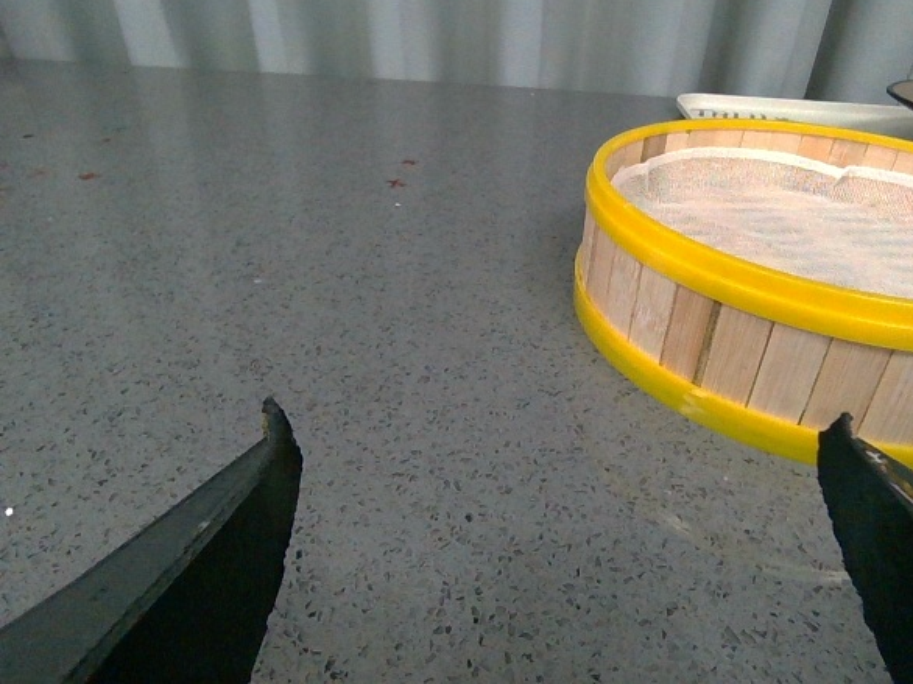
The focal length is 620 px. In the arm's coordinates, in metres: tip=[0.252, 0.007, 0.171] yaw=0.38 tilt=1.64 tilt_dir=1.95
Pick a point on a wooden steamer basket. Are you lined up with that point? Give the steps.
Wooden steamer basket: at (759, 352)
Where the gripper would land if it went straight down: below the image
Gap right in the image ~ 0.080 m
Gap up in the image ~ 0.101 m
Image right, in the arm's axes = (cos(yaw), sin(yaw)) = (cos(0.38), sin(0.38)) = (0.929, 0.371)
Image up, in the arm's axes = (-sin(yaw), cos(yaw)) = (-0.371, 0.929)
Move = gap right * image right + gap up * image up = 0.080 * (0.929, 0.371) + 0.101 * (-0.371, 0.929) = (0.037, 0.124) m
Target = tip + move = (0.252, 0.007) + (0.037, 0.124) = (0.289, 0.131) m
Distance to move = sqrt(0.037**2 + 0.124**2) = 0.129 m
Lined up (within 0.02 m)? 0.129 >= 0.02, so no
